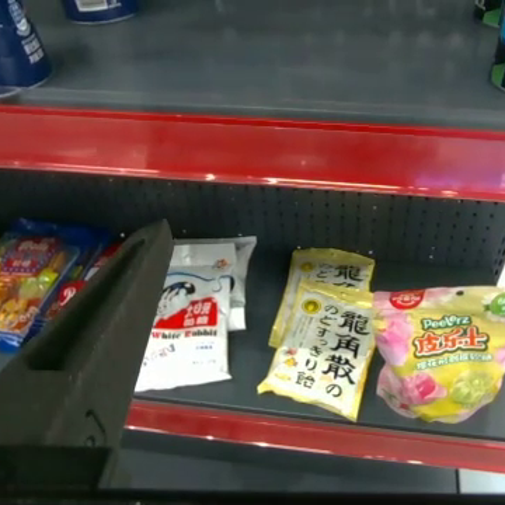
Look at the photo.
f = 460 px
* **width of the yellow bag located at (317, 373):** 12 cm
